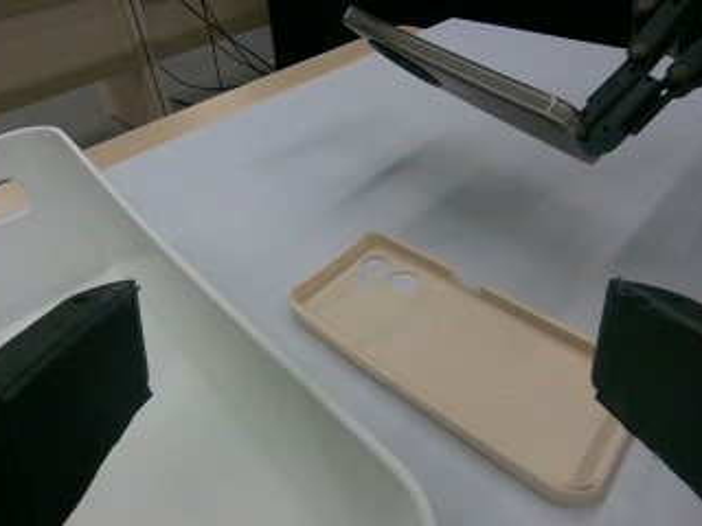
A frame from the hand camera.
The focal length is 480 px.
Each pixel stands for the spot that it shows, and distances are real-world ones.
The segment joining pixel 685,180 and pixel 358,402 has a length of 29.5 centimetres.
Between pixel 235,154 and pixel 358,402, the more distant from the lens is pixel 235,154.
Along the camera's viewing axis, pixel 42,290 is 27.6 centimetres out.
